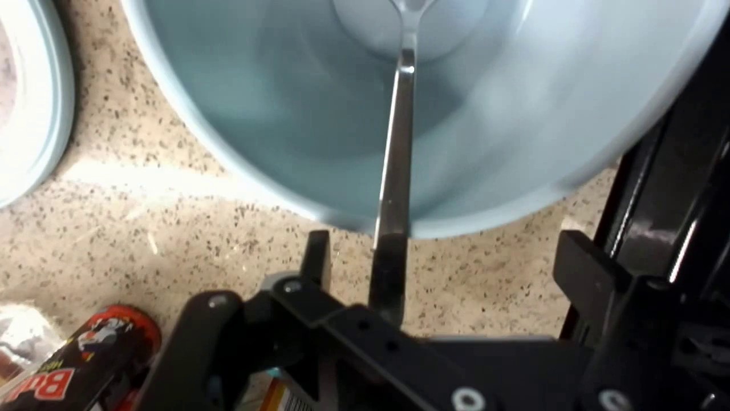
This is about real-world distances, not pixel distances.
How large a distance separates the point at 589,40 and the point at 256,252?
206 mm

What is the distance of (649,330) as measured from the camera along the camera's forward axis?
91 mm

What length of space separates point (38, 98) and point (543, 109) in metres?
0.258

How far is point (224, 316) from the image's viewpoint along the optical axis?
0.102m

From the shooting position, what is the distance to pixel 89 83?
0.226 meters

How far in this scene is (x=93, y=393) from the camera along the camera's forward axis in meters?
0.231

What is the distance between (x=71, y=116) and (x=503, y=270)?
259 mm

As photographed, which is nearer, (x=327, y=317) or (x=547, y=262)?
(x=327, y=317)

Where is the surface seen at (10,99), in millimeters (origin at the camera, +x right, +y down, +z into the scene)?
(-198, -60, 232)

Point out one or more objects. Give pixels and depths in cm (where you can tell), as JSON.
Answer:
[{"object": "light blue bowl", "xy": [256, 113]}, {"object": "speckled tabletop", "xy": [485, 274], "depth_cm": 25.4}, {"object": "black stove", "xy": [655, 217], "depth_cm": 19.7}, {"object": "spoon", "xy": [397, 142]}, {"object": "black linkage", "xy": [376, 337], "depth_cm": 8.9}]

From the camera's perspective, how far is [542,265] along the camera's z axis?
0.248 metres

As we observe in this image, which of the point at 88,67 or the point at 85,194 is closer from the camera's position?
the point at 88,67

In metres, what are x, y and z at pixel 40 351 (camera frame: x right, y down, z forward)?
(-0.228, 0.101, 0.291)

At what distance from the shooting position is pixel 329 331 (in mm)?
90

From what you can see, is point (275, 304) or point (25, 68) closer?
point (275, 304)

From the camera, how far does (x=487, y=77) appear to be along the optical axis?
7.38 inches

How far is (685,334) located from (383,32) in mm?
164

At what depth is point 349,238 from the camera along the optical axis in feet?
0.827
